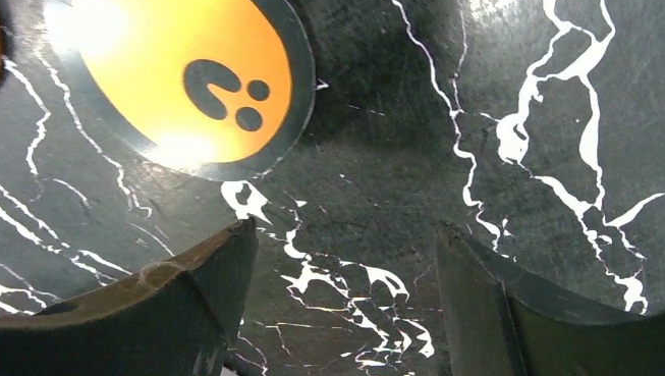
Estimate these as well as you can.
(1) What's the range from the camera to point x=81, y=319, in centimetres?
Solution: Looks like 6.8 centimetres.
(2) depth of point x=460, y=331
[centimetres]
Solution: 11.0 centimetres from the camera.
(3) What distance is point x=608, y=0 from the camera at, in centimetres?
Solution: 12.3 centimetres or so.
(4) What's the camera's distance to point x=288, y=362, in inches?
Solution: The camera is 10.0 inches from point x=288, y=362.
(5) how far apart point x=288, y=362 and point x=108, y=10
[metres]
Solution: approx 0.197 metres
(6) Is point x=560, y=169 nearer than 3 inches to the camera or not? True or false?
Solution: False
